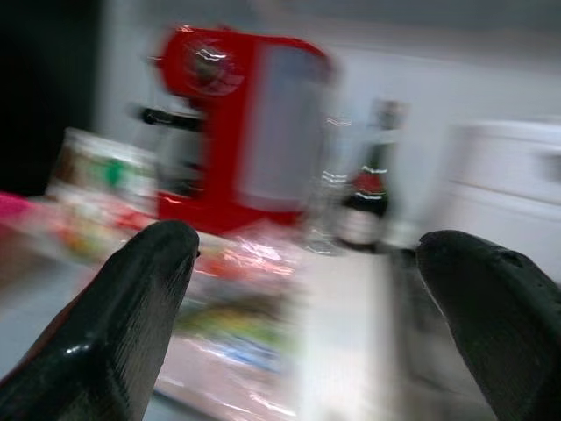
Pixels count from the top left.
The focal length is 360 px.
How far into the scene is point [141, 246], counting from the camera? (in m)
0.077 m

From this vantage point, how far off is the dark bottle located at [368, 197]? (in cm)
54.1 cm

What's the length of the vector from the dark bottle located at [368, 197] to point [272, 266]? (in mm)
343 mm

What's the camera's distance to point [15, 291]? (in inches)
10.5 in

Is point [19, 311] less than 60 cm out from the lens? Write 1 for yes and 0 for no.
1

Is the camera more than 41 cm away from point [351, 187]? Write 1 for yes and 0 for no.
1

